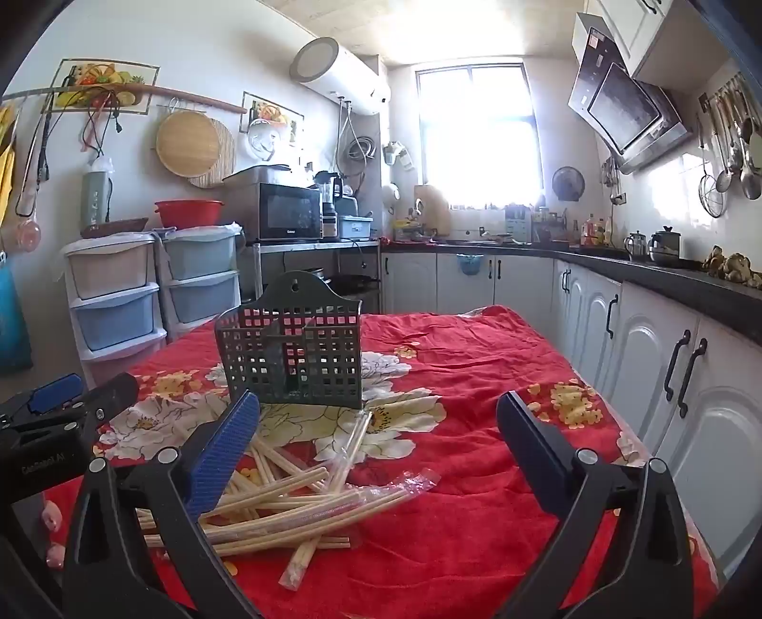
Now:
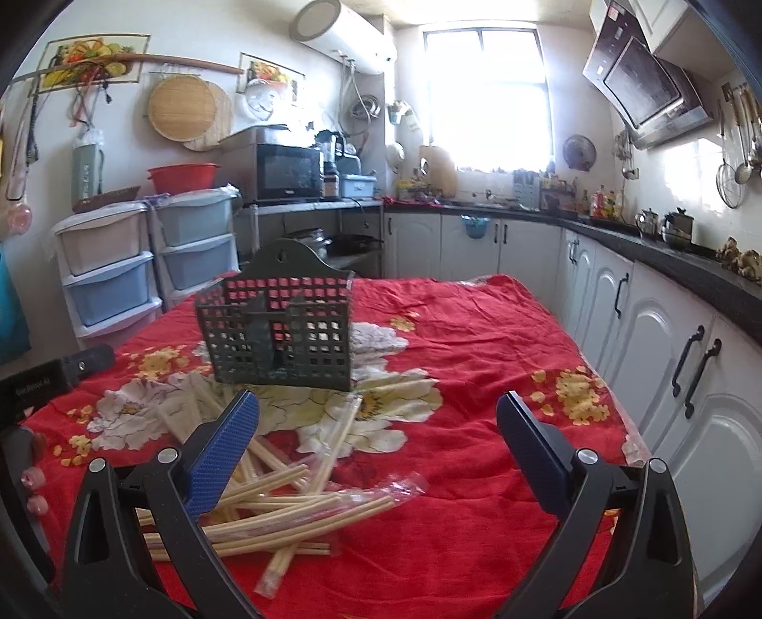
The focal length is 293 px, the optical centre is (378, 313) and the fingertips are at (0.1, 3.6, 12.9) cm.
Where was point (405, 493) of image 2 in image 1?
[419, 486]
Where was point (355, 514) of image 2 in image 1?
[373, 507]
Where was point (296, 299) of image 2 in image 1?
[309, 324]
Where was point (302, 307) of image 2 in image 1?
[315, 331]
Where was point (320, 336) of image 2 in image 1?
[333, 358]
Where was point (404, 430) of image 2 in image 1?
[413, 439]
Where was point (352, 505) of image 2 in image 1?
[370, 499]
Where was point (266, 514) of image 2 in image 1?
[286, 512]
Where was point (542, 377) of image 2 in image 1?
[537, 389]
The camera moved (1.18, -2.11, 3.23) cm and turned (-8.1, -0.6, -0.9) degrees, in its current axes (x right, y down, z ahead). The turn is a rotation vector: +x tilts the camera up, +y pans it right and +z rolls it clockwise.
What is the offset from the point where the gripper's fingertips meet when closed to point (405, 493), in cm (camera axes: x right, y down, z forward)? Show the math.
Match in image 1: (419, 486)
Lens distortion: significant, but it mostly cancels in the depth
Without the rotation = (419, 486) rotated by (8.1, 0.6, 0.9) degrees = (417, 435)
Disparity in y = 435 - 493 = -58 px
Pixels from centre = 435 - 313 = 122 px
Depth = (focal length * move down - pixels from centre * move ahead) / disparity = (293 * (-2.11) - 122 * 3.23) / (-58) = (-618.23 - 394.06) / (-58) = -1012.29 / (-58) = 17.5 cm
Right of the camera ≈ 1.9 cm
Down from the camera ≈ 12.5 cm
Offset = (right, down, depth) - fingertips = (1.9, 12.5, 17.5) - (0.1, 3.6, 12.9) = (1.8, 8.9, 4.6) cm
Would the fingertips close on that exact spot? no
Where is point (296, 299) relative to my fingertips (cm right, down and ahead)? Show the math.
Match in image 1: (309, 324)
Lens distortion: too large to triangulate
Depth by eye ≈ 31.2 cm
Right of the camera ≈ -8.9 cm
Down from the camera ≈ -1.6 cm
Offset = (right, down, depth) - fingertips = (-8.9, -1.6, 31.2) - (0.1, 3.6, 12.9) = (-9.0, -5.2, 18.3) cm
Would the fingertips close on that exact spot? no
